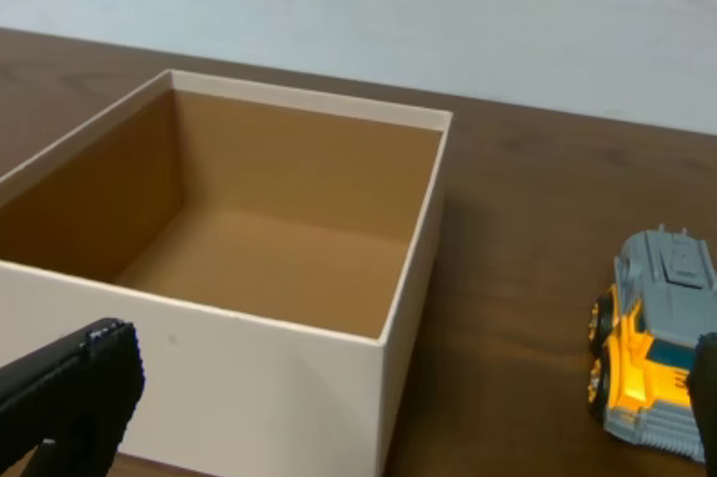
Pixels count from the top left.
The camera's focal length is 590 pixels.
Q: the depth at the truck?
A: 261 millimetres
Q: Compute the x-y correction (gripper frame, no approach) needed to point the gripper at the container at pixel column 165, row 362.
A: left: 90 millimetres, down: 85 millimetres
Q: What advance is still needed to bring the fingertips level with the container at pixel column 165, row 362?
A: 90 millimetres
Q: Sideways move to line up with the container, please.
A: left: 90 millimetres
